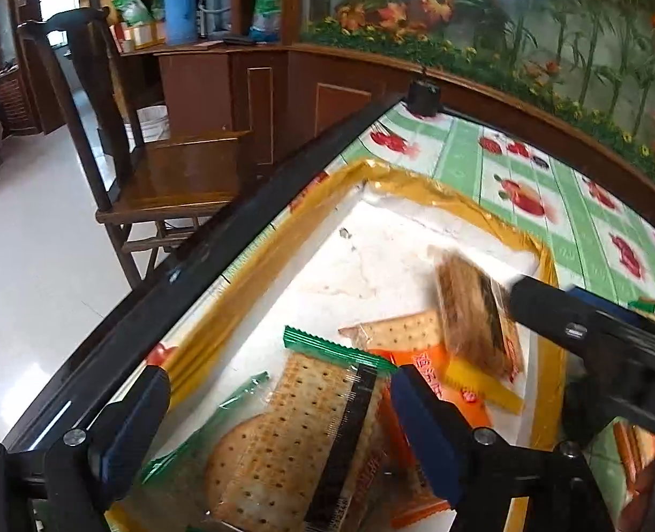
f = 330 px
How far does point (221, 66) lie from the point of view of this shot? about 112.7 cm
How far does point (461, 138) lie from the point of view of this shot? about 47.5 cm
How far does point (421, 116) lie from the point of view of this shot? about 51.9 cm
